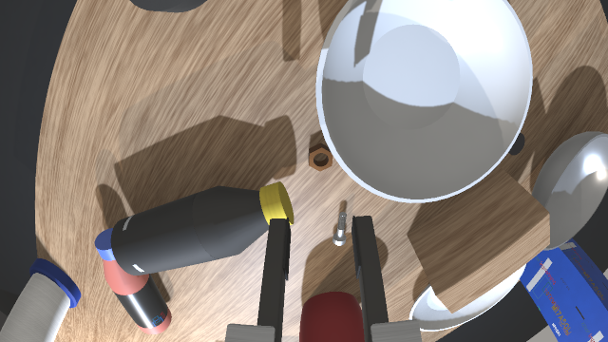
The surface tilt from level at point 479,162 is 72°.
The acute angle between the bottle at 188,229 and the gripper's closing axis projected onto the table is 15°.
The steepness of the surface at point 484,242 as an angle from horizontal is 90°.
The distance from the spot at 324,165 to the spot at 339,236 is 6.8 cm.
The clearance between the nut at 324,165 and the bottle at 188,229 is 2.2 cm.
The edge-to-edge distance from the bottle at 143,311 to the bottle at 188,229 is 0.9 cm.
